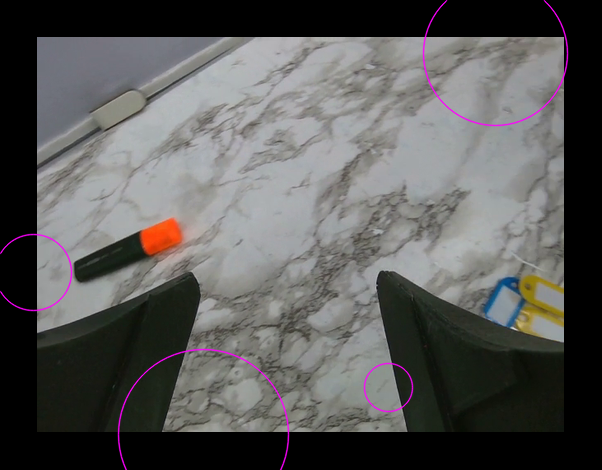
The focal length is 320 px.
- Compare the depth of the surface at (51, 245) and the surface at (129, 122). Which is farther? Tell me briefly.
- The surface at (129, 122), by depth.
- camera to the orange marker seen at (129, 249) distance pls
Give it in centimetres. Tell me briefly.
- Maybe 29.8 centimetres.
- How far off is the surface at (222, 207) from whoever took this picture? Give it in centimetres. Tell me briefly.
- Roughly 32.0 centimetres from the viewpoint.
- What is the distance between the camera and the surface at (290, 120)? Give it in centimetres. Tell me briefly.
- It's roughly 35.1 centimetres from the lens.
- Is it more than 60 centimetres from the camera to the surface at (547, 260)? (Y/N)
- N.
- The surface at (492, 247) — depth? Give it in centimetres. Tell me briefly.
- Maybe 26.7 centimetres.
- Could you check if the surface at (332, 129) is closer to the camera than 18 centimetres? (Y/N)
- N.
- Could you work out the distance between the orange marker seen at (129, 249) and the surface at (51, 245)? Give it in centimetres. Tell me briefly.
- My estimate is 10.3 centimetres.
